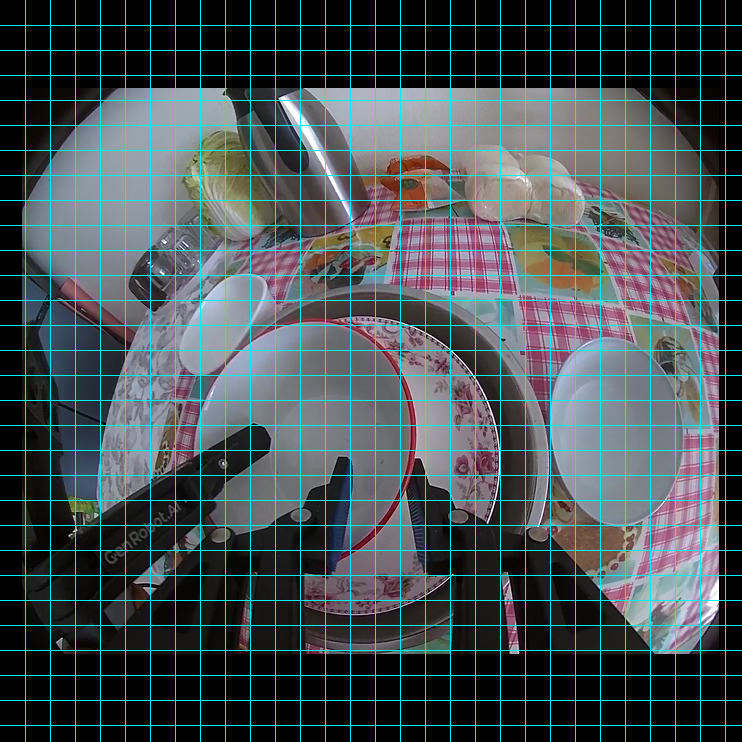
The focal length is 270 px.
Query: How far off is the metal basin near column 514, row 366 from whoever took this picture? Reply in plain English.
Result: The metal basin near column 514, row 366 appears at a camera distance of 0.130 m.
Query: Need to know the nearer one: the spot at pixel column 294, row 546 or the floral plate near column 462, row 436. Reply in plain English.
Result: Looking at the spot at pixel column 294, row 546 and the floral plate near column 462, row 436, what sits nearer the lens is the spot at pixel column 294, row 546.
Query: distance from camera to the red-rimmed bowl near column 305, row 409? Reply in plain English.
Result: The range from the camera to the red-rimmed bowl near column 305, row 409 is 0.168 m.
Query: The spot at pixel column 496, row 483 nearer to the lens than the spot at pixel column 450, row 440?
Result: yes
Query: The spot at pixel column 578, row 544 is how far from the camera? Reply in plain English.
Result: In this image, the depth of the spot at pixel column 578, row 544 is roughly 0.127 m.
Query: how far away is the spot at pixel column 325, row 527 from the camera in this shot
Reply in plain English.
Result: The spot at pixel column 325, row 527 lies at roughly 0.075 m from the camera.
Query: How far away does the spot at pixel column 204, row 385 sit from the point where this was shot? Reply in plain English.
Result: The spot at pixel column 204, row 385 sits 0.280 m from the camera.
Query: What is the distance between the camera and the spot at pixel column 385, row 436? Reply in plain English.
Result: Looking through the camera, the spot at pixel column 385, row 436 is about 0.146 m away.
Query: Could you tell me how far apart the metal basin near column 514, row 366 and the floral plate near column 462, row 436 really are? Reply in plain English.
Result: The floral plate near column 462, row 436 lies at a distance from the metal basin near column 514, row 366 of about 0.049 m.
